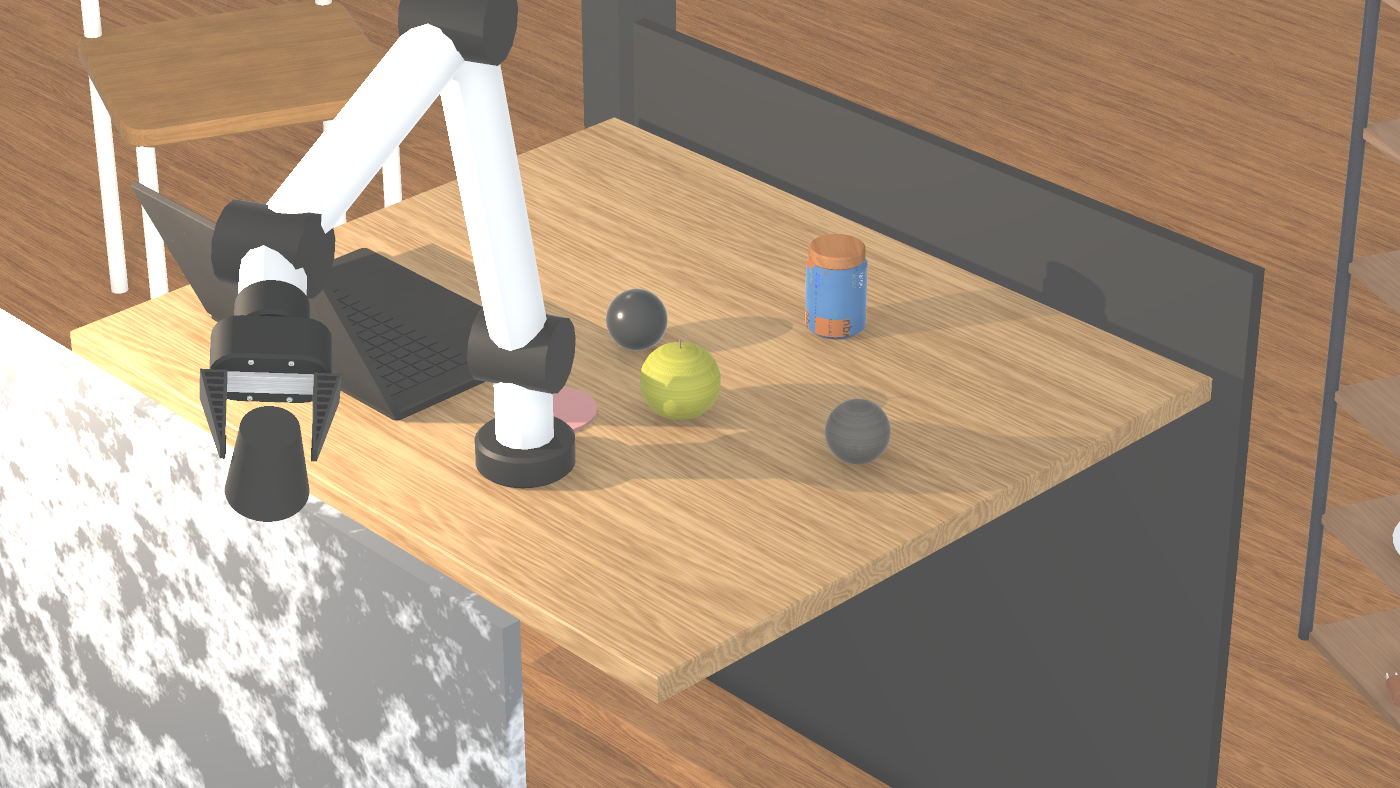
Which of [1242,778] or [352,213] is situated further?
[352,213]

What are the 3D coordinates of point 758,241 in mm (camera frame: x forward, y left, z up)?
(3660, -67, 176)

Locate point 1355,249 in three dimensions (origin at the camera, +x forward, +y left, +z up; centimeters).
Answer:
(543.5, -112.0, 24.7)

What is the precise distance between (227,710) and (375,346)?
0.487 meters

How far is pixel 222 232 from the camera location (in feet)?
9.217

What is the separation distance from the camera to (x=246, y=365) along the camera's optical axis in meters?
2.707

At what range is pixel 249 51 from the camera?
16.520 feet

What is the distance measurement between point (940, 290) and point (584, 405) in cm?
47.1

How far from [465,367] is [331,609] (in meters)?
0.538

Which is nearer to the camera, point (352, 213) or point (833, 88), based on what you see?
point (352, 213)

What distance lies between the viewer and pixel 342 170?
110.99 inches

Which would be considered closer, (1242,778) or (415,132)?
(1242,778)

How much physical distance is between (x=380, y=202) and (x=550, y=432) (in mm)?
2484

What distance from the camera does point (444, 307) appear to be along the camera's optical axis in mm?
3495

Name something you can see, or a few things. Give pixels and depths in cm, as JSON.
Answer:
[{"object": "jar", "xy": [836, 286], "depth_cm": 341.4}]

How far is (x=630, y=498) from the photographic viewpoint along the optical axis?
3.163 m

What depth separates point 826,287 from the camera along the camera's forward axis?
134.52 inches

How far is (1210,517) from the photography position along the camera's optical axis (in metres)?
3.511
